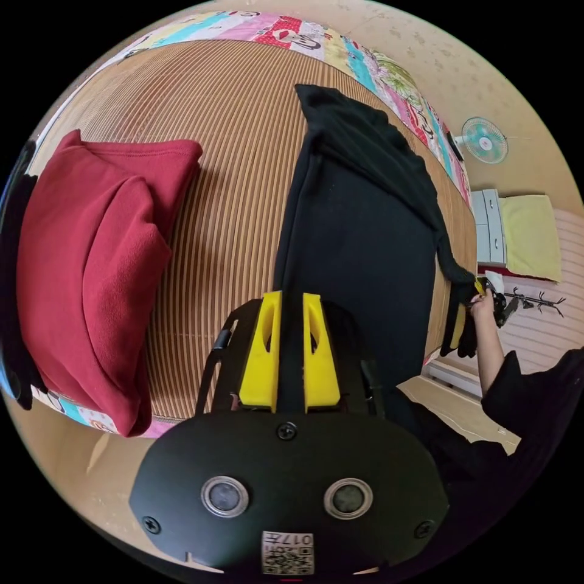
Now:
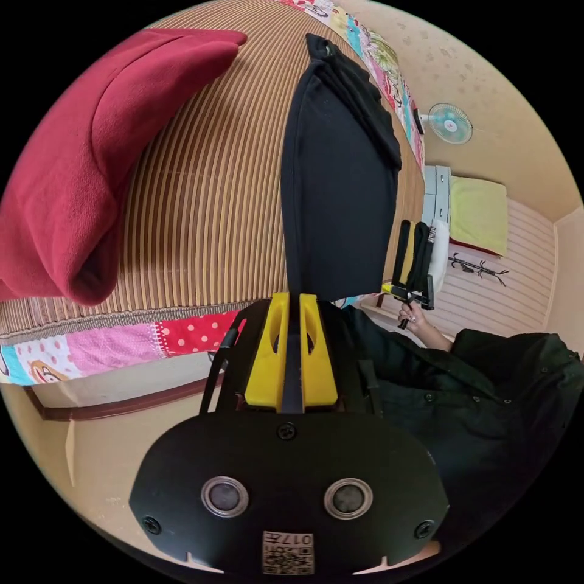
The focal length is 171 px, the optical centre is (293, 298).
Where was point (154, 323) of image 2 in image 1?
hidden
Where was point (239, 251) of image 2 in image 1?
hidden
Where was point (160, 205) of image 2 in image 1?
[178, 361]
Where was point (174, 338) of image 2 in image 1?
hidden
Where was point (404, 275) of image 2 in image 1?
[455, 340]
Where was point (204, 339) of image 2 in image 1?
hidden
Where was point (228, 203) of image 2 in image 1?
hidden
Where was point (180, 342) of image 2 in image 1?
hidden
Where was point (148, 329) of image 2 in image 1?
hidden
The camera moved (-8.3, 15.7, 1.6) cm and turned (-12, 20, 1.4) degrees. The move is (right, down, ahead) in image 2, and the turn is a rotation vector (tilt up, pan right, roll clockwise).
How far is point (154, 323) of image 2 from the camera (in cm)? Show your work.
In image 1: hidden, so can't triangulate
Depth ≈ 17.2 cm
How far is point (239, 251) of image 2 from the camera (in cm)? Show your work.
In image 1: hidden, so can't triangulate
Depth ≈ 21.8 cm
